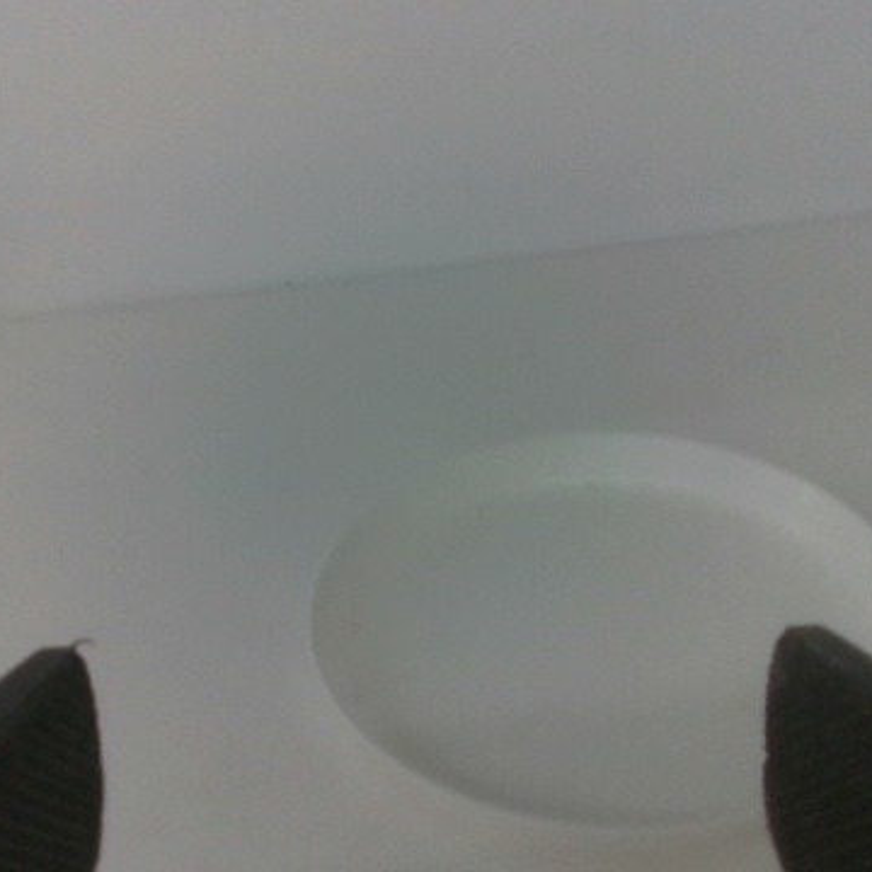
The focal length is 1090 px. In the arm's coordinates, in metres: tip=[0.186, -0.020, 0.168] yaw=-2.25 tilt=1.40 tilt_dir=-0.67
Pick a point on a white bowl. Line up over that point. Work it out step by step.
White bowl: pixel (616, 618)
Going straight down, the gripper lands: below the picture
Gap right in the picture ~ 0.056 m
Gap up in the picture ~ 0.181 m
Picture right, in the arm's axes = (cos(yaw), sin(yaw)) = (cos(-2.25), sin(-2.25)) = (-0.628, -0.778)
Picture up, in the arm's axes = (-sin(yaw), cos(yaw)) = (0.778, -0.628)
Move = gap right * picture right + gap up * picture up = 0.056 * (-0.628, -0.778) + 0.181 * (0.778, -0.628) = (0.106, -0.157) m
Target = tip + move = (0.186, -0.020) + (0.106, -0.157) = (0.292, -0.177) m
Distance to move = sqrt(0.106**2 + (-0.157)**2) = 0.189 m
Lined up to begin with (within 0.02 m)? 0.189 >= 0.02, so no
